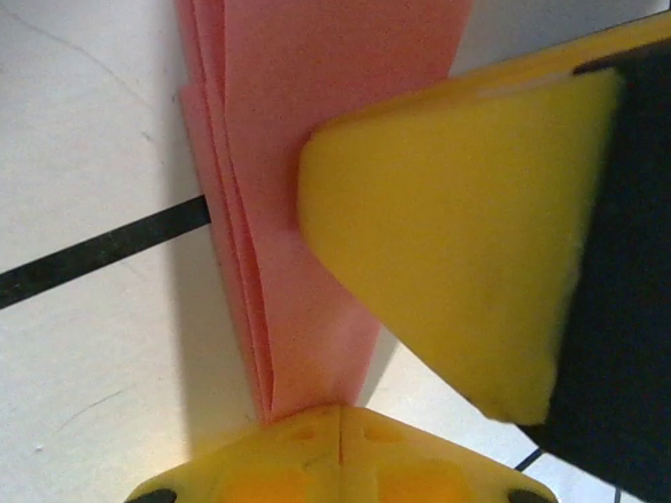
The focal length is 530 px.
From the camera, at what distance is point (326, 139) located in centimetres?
6.5

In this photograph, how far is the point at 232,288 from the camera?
74 millimetres

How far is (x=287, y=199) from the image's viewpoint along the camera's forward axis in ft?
0.237

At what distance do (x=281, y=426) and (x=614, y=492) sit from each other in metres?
0.159

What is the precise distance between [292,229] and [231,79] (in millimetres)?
22

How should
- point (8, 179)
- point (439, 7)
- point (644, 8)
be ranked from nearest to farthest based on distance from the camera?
point (8, 179) < point (439, 7) < point (644, 8)

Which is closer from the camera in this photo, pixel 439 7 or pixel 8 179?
pixel 8 179

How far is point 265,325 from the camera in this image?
0.078 metres

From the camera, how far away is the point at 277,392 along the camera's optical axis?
0.272ft

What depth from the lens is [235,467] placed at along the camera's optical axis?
0.234ft

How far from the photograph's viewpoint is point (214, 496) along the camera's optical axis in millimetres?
65

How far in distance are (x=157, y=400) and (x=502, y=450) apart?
93 millimetres

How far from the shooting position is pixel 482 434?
125 mm

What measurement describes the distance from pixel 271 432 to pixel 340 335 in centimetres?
1.8

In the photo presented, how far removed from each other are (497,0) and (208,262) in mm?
62

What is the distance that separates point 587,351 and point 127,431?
59 millimetres

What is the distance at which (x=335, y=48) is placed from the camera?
0.229ft

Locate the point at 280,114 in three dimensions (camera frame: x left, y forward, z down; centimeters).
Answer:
(0.7, 6.8, -1.8)

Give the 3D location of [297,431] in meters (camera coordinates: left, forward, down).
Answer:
(0.006, 0.081, 0.027)

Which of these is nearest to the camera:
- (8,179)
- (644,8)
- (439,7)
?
(8,179)

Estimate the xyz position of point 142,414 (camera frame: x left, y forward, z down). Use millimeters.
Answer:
(27, 73, 23)

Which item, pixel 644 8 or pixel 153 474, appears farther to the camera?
pixel 644 8
